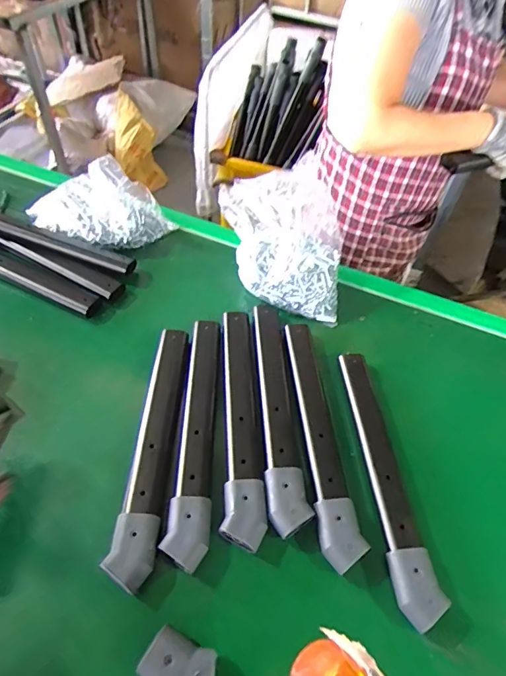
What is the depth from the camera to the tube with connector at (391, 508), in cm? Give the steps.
Opposite edges: (338, 361), (432, 627)
True span parallel to the image plane ≈ 38.9 cm
Span in pixels = sqrt((432 - 338)^2 + (627 - 361)^2) = 282 px
Focal length ≈ 450 px
Distance from the camera = focal length * true span / span in pixels = 450 * 38.9 / 282 = 62.1 cm
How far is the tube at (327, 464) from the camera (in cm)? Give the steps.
Opposite edges: (284, 330), (351, 567)
True span parallel to the image plane ≈ 35.7 cm
Span in pixels = sqrt((351 - 284)^2 + (567 - 330)^2) = 246 px
Distance from the camera = focal length * true span / span in pixels = 450 * 35.7 / 246 = 65.3 cm
